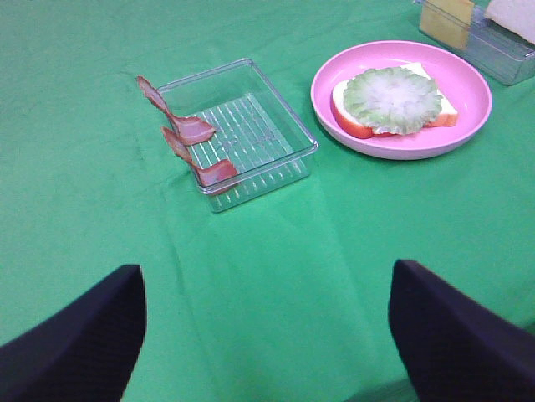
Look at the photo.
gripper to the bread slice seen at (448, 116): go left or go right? right
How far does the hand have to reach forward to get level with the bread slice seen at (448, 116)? 37.7 centimetres
